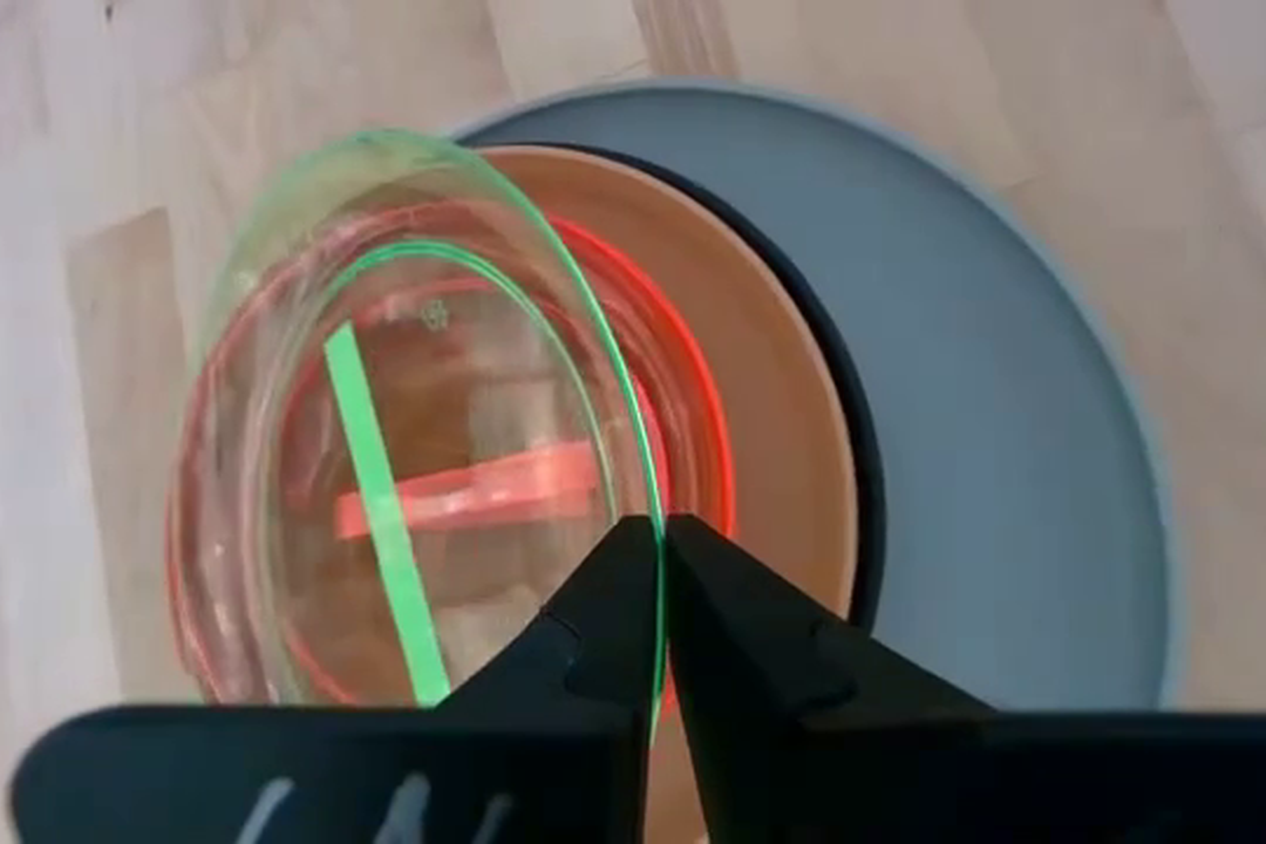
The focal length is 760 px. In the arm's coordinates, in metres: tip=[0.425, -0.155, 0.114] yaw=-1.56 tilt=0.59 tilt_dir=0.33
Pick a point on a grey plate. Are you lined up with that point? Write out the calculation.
Grey plate: pixel (1028, 563)
Going straight down, the gripper lands at: (705, 574)
Error right in the image ≈ 0.079 m
Error up in the image ≈ 0.002 m
Image right, in the arm's axes = (cos(yaw), sin(yaw)) = (cos(-1.56), sin(-1.56)) = (0.011, -1.000)
Image up, in the arm's axes = (-sin(yaw), cos(yaw)) = (1.000, 0.011)
Move = error right × image right + error up × image up = 0.079 × (0.011, -1.000) + 0.002 × (1.000, 0.011) = (0.003, -0.079) m
New position = tip + move = (0.425, -0.155) + (0.003, -0.079) = (0.428, -0.234) m
Length of the move = √(0.003² + (-0.079)²) = 0.079 m
Lined up (within 0.02 m)? 0.079 ≥ 0.02, so no
